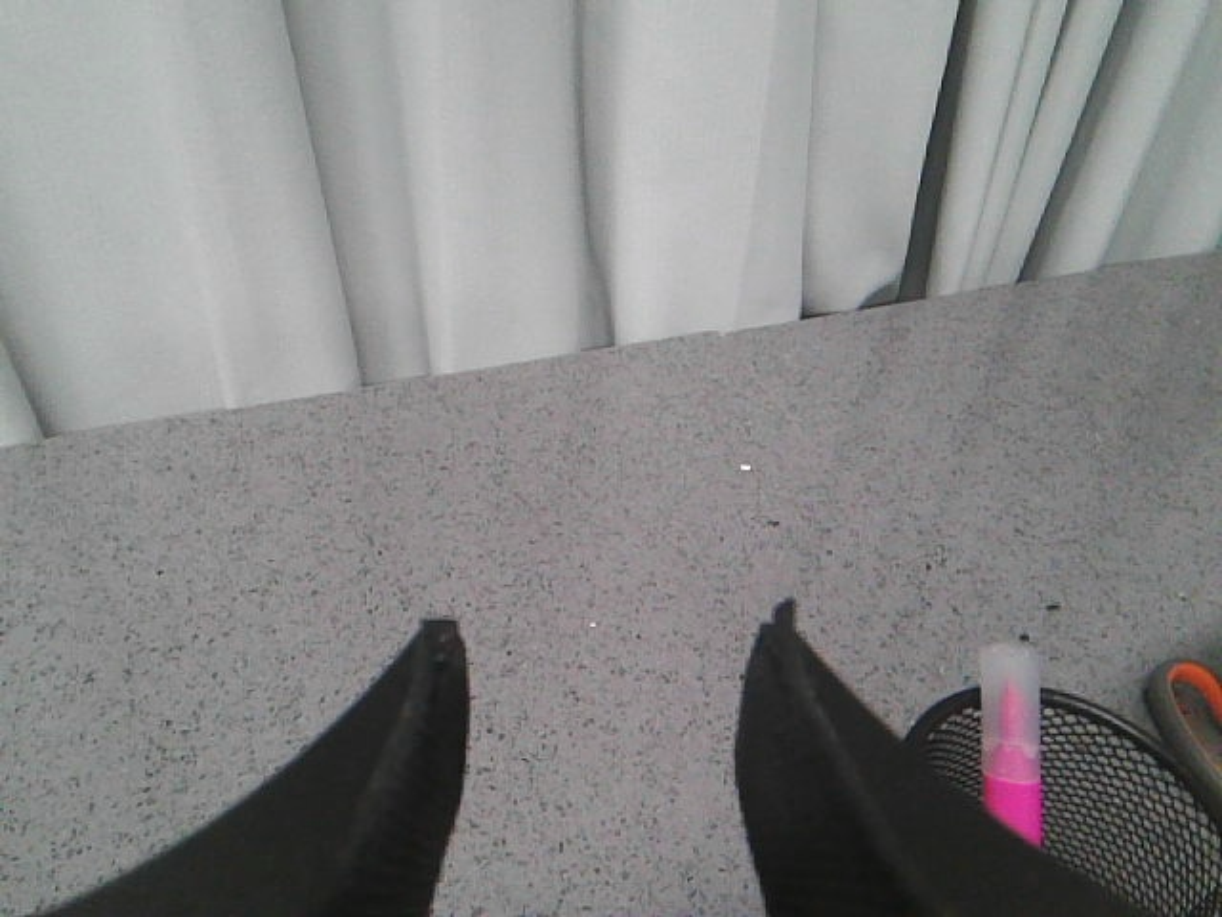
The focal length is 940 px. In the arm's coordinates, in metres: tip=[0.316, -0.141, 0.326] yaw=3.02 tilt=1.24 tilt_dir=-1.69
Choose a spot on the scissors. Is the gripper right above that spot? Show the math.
Scissors: pixel (1180, 688)
Going straight down, the gripper lands: below the picture
Gap right in the picture: about 0.249 m
Gap up in the picture: about 0.165 m
Picture right, in the arm's axes = (cos(yaw), sin(yaw)) = (cos(3.02), sin(3.02)) = (-0.993, 0.121)
Picture up, in the arm's axes = (-sin(yaw), cos(yaw)) = (-0.121, -0.993)
Move = gap right * picture right + gap up * picture up = 0.249 * (-0.993, 0.121) + 0.165 * (-0.121, -0.993) = (-0.267, -0.134) m
New position = tip + move = (0.316, -0.141) + (-0.267, -0.134) = (0.049, -0.275) m
Length of the move = sqrt((-0.267)^2 + (-0.134)^2) = 0.299 m
Lined up (within 0.02 m)? 0.299 >= 0.02, so no
